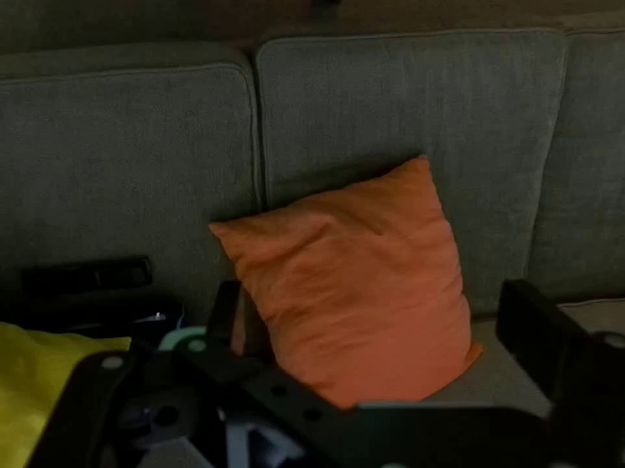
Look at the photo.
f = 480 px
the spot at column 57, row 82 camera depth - 66 centimetres
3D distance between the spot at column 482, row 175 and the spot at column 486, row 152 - 4 centimetres
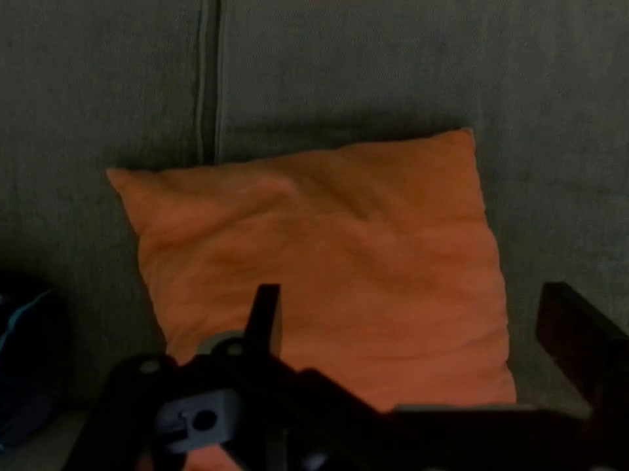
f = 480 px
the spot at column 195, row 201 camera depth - 50 centimetres
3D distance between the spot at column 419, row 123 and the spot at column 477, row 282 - 20 centimetres
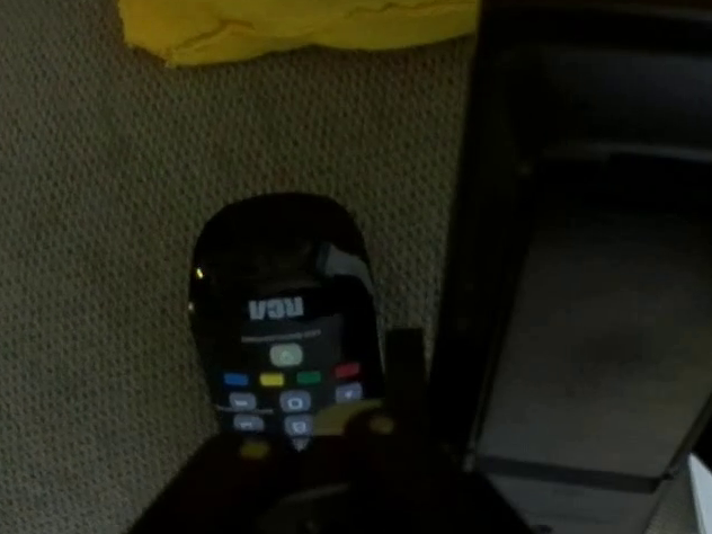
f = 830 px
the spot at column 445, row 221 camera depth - 23 centimetres
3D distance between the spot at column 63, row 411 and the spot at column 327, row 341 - 10 centimetres
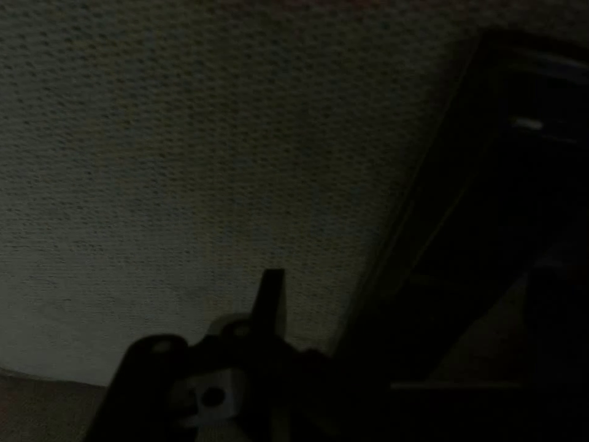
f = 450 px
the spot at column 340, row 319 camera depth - 22 centimetres
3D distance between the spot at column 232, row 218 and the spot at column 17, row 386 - 32 centimetres
